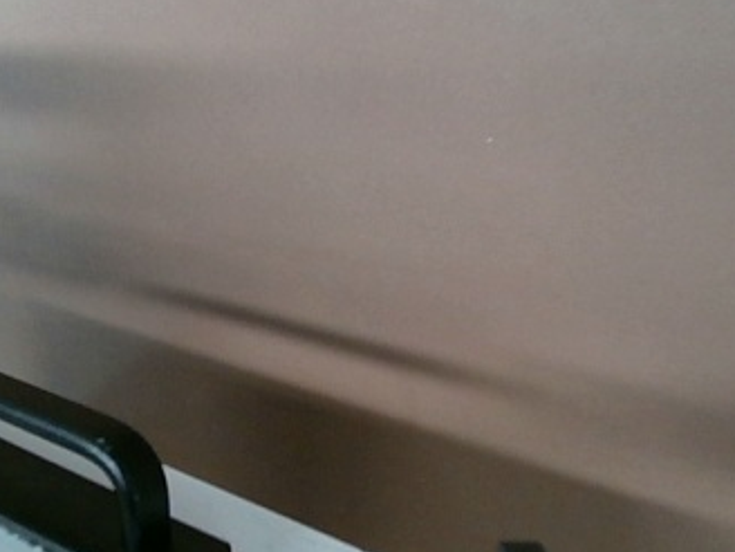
Judging from the image, how far is pixel <406, 270> from pixel <588, 12>?
[1] 0.114 m
[2] 0.239 m
[1]

Compared with pixel <406, 270>, is pixel <66, 420> closer to the camera?
[1] No
[2] Yes
[2]

Relative to the camera, is pixel <88, 393> nearer than pixel <552, 519>?
[1] No
[2] Yes
[1]

distance from camera to pixel <588, 12>?
[1] 0.439 m
[2] 0.172 m
[3] 0.275 m
[3]

Find the depth of pixel <45, 501>.
[1] 0.120 m
[2] 0.991 m
[3] 0.490 m
[4] 0.242 m
[4]

